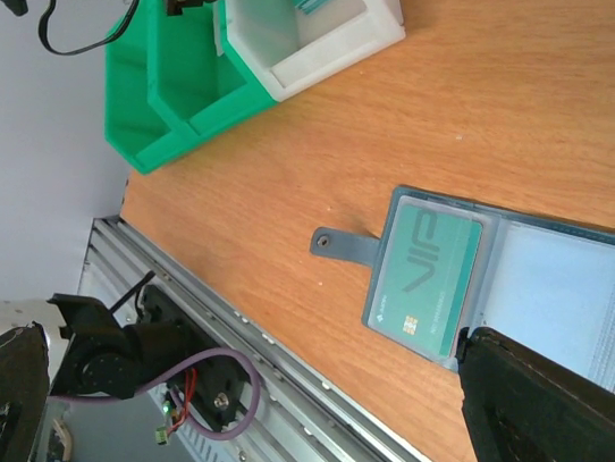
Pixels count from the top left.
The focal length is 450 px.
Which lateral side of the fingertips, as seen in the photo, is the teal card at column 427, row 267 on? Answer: right
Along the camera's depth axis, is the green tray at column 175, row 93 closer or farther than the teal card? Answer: farther
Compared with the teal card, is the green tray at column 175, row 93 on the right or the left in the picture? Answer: left
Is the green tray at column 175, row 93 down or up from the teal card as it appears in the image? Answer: up
